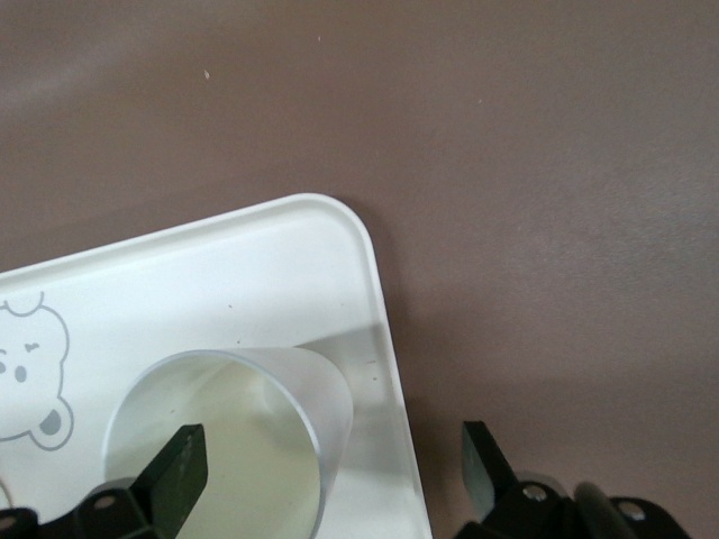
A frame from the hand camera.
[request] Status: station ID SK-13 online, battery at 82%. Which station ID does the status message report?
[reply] Station ID SK-13
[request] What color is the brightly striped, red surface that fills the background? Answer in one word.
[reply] Brown
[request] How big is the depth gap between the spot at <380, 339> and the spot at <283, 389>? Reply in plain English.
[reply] Estimated 2.8 inches.
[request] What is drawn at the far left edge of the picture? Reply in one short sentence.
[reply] It is a gray line drawing of a cartoon animal.
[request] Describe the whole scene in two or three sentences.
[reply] A white tray with a rounded corner and a cartoon animal drawing rests on a plain brown surface. A white cup sits on the tray, with its open top facing the camera. Two black gripper fingers reach in from the bottom of the view.
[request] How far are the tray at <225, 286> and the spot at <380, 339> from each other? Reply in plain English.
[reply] Best guess: 3.3 inches.
